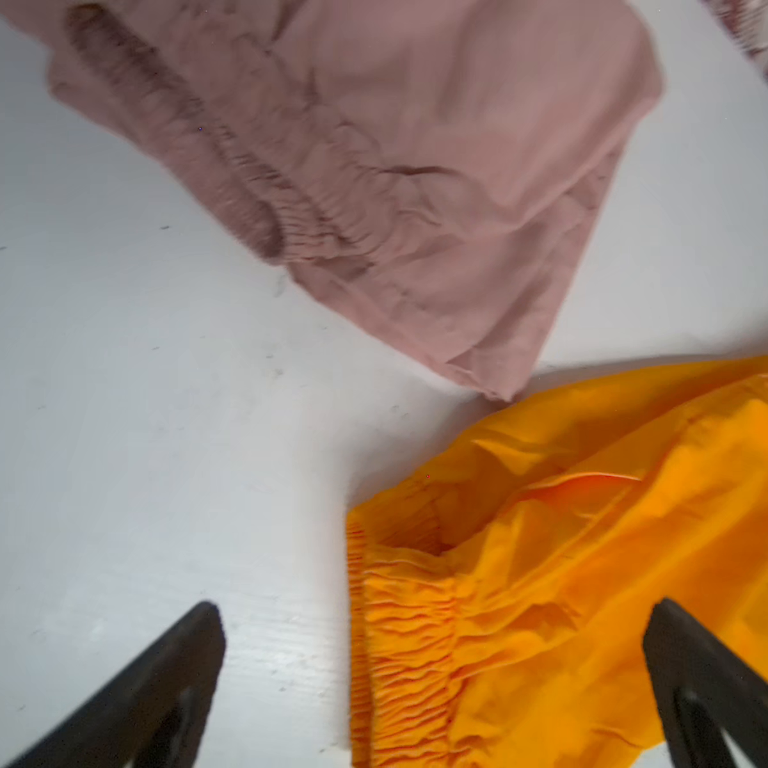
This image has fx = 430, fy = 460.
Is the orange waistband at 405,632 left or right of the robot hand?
left
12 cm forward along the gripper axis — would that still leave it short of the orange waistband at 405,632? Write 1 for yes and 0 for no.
0
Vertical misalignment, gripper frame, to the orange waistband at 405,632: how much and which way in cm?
9.8 cm down
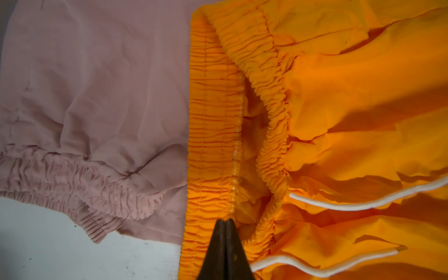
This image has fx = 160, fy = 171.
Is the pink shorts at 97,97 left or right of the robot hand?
left
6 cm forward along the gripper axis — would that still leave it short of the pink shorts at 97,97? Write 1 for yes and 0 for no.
1
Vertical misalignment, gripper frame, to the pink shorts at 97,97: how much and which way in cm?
5.2 cm up
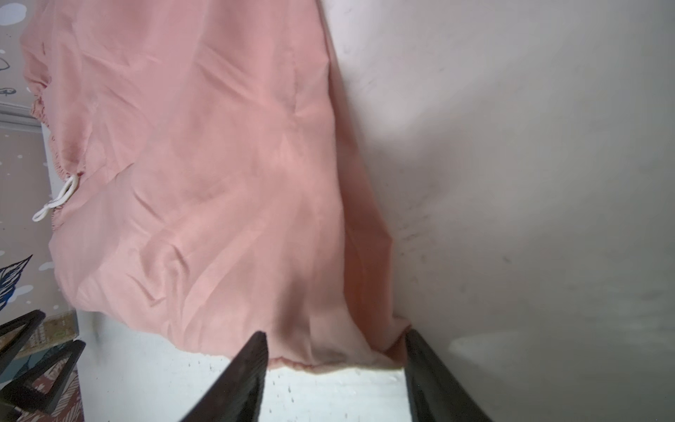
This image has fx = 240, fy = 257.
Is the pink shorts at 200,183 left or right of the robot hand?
left
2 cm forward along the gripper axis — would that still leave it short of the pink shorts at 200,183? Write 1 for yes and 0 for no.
1
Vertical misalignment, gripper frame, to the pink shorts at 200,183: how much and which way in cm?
4.2 cm up
